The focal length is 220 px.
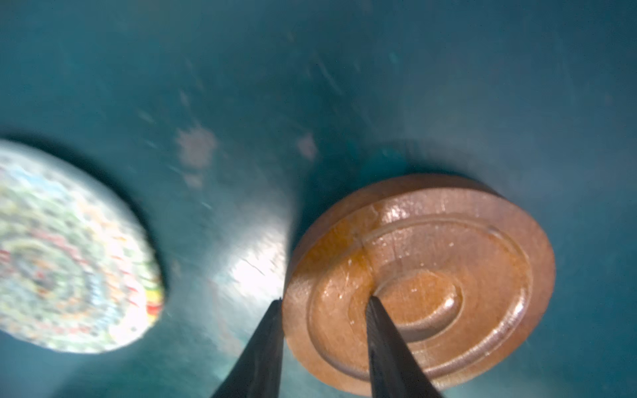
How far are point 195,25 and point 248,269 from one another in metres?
0.090

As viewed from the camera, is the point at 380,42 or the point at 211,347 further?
the point at 211,347

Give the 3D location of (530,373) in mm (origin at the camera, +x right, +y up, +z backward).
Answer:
(118, -100, -125)

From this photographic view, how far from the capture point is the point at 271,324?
0.076 metres

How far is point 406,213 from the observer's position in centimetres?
7.3

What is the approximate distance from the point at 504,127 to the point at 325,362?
0.364 ft

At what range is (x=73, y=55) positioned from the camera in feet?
0.239

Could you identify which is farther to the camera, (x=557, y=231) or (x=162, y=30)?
(x=557, y=231)

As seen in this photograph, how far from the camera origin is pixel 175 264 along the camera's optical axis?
0.104 meters

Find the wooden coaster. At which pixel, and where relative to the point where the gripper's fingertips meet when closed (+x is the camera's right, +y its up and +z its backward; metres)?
(448,275), offset (0.051, 0.017, 0.008)

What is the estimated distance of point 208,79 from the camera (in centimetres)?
7.4

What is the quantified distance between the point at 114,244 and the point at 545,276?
6.74 inches

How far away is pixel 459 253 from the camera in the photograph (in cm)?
8.1

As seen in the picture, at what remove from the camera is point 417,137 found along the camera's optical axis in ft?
0.255

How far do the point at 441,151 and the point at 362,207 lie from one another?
3.5cm

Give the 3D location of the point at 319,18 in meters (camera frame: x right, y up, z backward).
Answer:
(0.000, 0.045, -0.066)

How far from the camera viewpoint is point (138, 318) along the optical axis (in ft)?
0.361

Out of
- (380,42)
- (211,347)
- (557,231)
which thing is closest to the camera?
(380,42)
